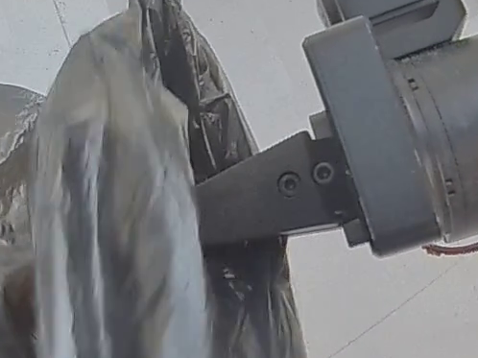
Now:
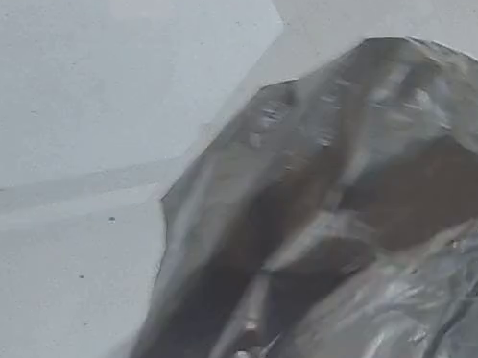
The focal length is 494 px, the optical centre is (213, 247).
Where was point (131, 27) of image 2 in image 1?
out of view
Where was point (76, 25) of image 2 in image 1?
out of view
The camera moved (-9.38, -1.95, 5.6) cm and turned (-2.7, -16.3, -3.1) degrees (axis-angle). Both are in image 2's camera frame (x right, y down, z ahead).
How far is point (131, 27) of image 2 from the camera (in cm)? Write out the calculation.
Match in image 1: out of view, so can't triangulate
Estimated depth ≈ 43.4 cm
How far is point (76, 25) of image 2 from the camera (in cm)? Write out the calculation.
Match in image 1: out of view, so can't triangulate
Estimated depth ≈ 41.4 cm
